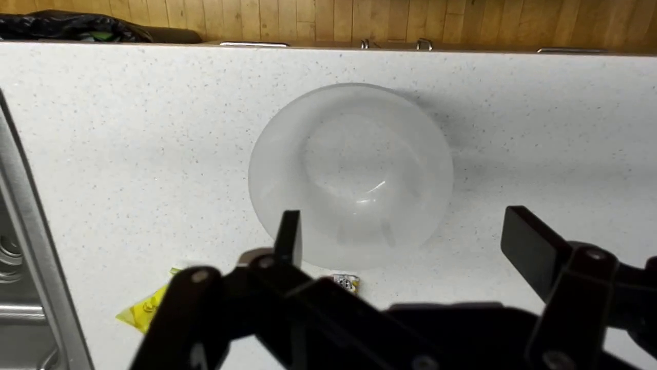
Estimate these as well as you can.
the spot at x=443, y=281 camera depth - 20.4 inches
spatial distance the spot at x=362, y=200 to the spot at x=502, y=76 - 8.3 inches
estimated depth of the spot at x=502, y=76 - 16.1 inches
